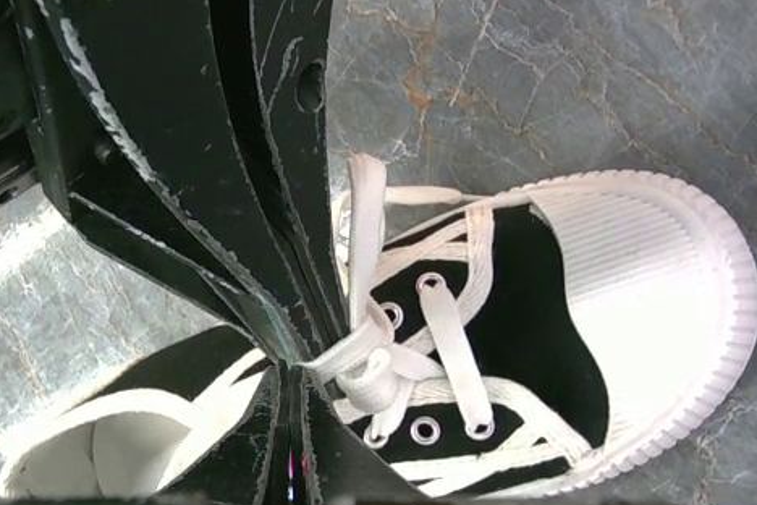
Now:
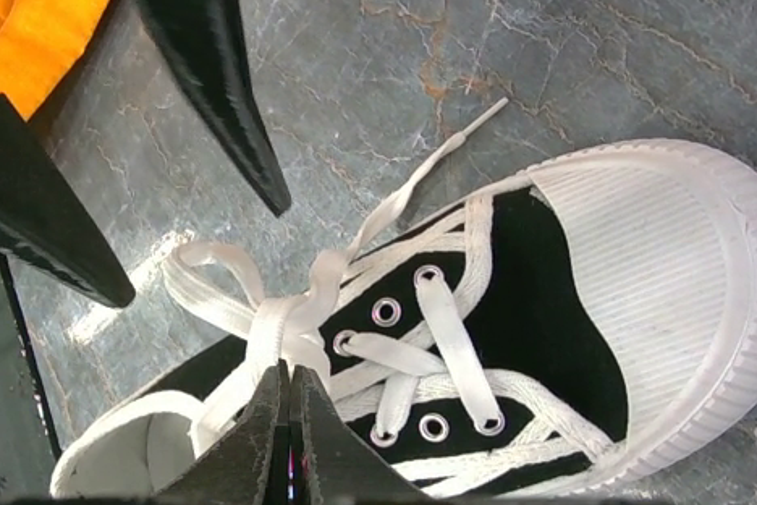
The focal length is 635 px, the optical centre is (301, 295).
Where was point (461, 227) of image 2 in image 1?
[464, 237]
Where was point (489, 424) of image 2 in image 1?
[479, 429]
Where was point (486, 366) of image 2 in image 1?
[483, 373]
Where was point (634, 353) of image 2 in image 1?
[618, 367]
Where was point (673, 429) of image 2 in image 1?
[646, 438]
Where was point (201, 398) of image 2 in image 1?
[189, 398]
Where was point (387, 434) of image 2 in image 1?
[379, 436]
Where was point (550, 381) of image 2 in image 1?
[541, 390]
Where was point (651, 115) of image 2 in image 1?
[625, 147]
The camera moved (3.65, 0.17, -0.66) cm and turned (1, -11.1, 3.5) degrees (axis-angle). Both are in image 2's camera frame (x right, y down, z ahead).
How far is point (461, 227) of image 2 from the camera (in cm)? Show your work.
Same point in image 1: (464, 237)
Lens distortion: small
With the camera's turn undone = (464, 237) rotated by (-1, 11.1, -3.5) degrees = (599, 230)
Disparity in x = 599 − 461 = 138 px
Pixels from centre = 599 − 301 = 298 px
Depth = (focal length × move right − pixels from centre × move ahead) / disparity = (635 × 3.65 − 298 × (-0.66)) / 138 = (2317.75 − (-196.68)) / 138 = 2514.43 / 138 = 18.2 cm
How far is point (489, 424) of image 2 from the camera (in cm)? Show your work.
Same point in image 1: (479, 429)
Lens distortion: small
With the camera's turn undone = (479, 429) rotated by (-1, 11.1, -3.5) degrees = (631, 436)
Disparity in x = 631 − 489 = 142 px
Pixels from centre = 631 − 301 = 330 px
Depth = (focal length × move right − pixels from centre × move ahead) / disparity = (635 × 3.65 − 330 × (-0.66)) / 142 = (2317.75 − (-217.8)) / 142 = 2535.55 / 142 = 17.9 cm
